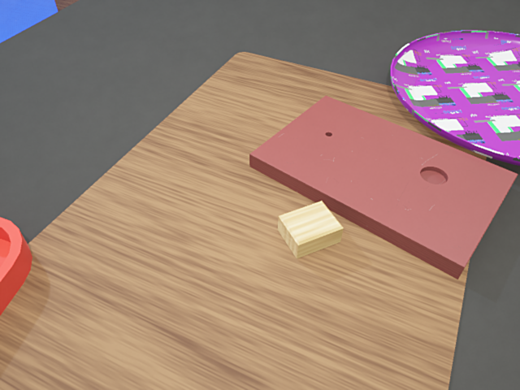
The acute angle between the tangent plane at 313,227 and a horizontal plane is 0°.
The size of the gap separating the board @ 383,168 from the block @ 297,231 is 0.4 inches.
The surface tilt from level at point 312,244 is 90°.
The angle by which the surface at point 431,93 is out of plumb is 90°.
